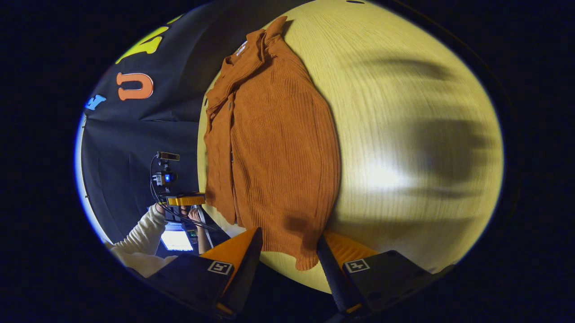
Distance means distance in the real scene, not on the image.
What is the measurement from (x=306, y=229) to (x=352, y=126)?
0.126 metres

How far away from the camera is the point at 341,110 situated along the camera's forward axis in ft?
0.397

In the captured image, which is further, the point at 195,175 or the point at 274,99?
the point at 195,175

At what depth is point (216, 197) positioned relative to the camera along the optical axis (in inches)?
14.75

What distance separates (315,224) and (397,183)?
8.8cm

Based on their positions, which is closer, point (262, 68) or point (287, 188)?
point (287, 188)

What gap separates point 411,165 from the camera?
7.8 centimetres

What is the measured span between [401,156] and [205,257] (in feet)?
0.551

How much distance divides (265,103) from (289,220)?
0.614ft

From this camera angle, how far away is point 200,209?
0.754 metres

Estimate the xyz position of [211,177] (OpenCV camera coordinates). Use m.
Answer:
(-0.236, 0.044, 0.399)

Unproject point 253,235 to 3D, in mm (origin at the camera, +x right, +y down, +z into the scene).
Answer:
(-35, 80, 125)

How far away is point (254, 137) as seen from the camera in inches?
8.46

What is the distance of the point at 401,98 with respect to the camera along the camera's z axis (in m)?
0.077

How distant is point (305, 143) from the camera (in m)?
0.146

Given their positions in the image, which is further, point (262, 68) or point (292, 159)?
point (262, 68)

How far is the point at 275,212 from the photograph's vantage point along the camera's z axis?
7.06 inches

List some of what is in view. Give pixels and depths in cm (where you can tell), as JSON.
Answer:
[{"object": "lit screen", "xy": [176, 240]}, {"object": "cardigan", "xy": [274, 148], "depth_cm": 18.3}]
